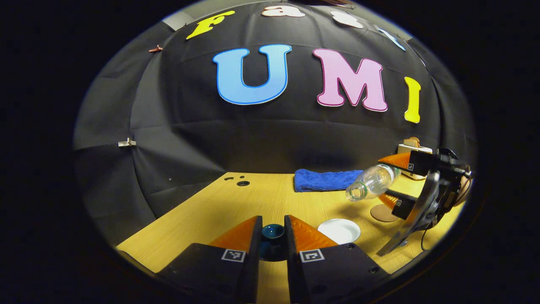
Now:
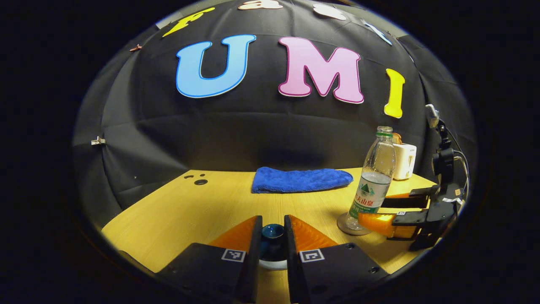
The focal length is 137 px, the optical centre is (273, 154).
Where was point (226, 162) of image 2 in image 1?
[266, 164]
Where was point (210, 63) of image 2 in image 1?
[251, 71]
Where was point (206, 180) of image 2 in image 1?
[248, 182]
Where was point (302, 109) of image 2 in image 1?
[336, 118]
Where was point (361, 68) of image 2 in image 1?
[384, 78]
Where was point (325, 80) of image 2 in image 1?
[355, 91]
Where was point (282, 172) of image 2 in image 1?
[318, 174]
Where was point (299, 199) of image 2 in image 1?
[338, 196]
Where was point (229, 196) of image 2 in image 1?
[275, 195]
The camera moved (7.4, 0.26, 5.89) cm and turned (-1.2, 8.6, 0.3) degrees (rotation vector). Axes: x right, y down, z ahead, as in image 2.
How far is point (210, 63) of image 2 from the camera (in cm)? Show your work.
In image 1: (251, 71)
Lens distortion: too large to triangulate
Depth by eye: about 34.2 cm
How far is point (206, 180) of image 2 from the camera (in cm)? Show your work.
In image 1: (248, 182)
Lens distortion: too large to triangulate
Depth by eye: about 48.6 cm
